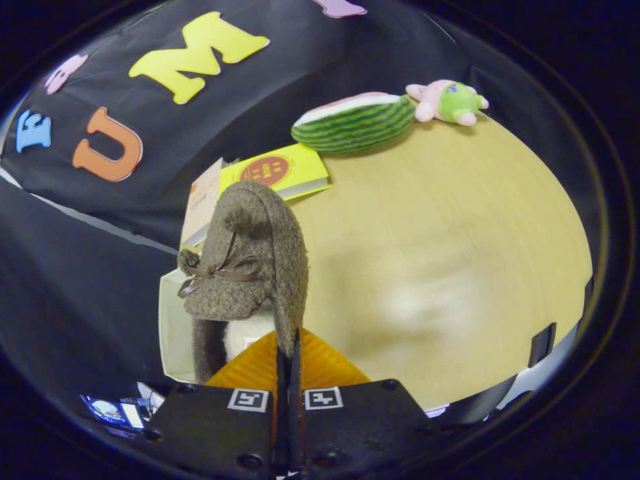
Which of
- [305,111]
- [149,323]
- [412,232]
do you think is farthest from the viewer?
[149,323]

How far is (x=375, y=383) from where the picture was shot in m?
0.067

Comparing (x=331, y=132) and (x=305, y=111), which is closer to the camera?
(x=331, y=132)

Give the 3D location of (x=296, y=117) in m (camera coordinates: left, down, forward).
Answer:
(0.057, -0.430, 0.569)

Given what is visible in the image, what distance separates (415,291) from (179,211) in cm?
89.4

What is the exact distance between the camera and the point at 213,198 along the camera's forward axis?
507 millimetres

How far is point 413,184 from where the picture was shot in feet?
1.309

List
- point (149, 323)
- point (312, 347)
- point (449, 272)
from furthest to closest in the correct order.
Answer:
1. point (149, 323)
2. point (449, 272)
3. point (312, 347)

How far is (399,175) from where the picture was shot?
1.389 feet

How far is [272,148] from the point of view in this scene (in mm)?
647

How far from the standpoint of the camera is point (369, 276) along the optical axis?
1.211 ft

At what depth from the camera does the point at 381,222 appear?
1.322ft

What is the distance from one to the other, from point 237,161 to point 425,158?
1.840 ft

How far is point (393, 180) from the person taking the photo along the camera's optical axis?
0.425 meters

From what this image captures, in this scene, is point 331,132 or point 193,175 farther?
point 193,175

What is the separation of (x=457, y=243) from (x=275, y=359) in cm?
34.0

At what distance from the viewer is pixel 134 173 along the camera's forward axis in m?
0.536

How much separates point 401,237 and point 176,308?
0.504 m

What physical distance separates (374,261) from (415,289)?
9.4 centimetres

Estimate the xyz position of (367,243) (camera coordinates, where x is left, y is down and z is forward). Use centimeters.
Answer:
(-8.9, 0.7, 39.8)

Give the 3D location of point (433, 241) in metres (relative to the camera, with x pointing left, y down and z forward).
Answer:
(-0.195, 0.001, 0.338)

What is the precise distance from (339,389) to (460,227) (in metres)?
0.358

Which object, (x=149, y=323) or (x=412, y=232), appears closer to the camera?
(x=412, y=232)
